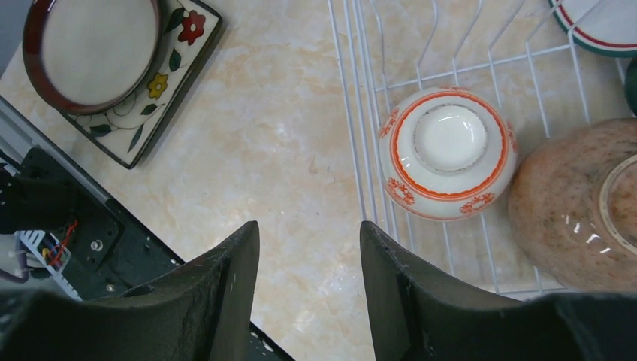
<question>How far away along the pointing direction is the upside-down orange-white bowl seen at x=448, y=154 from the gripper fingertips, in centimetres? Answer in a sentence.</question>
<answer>The along-axis distance from the fingertips to the upside-down orange-white bowl seen at x=448, y=154 works out to 7.5 cm.</answer>
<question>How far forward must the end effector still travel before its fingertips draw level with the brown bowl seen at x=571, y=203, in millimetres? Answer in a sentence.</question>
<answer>Depth-wise, along the approach, the brown bowl seen at x=571, y=203 lies in front of the fingers by 39 mm.</answer>
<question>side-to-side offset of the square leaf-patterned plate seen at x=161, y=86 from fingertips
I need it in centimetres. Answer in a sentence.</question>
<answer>Measured left/right from the fingertips, the square leaf-patterned plate seen at x=161, y=86 sits 18.4 cm left.</answer>
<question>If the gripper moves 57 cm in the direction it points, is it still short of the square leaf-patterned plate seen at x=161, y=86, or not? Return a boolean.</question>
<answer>false</answer>
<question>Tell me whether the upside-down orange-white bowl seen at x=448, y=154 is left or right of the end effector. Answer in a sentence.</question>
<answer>The upside-down orange-white bowl seen at x=448, y=154 lies to the gripper's right.</answer>
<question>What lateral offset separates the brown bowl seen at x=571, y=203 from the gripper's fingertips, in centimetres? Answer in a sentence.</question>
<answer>The side offset from the fingertips to the brown bowl seen at x=571, y=203 works out to 16.3 cm right.</answer>
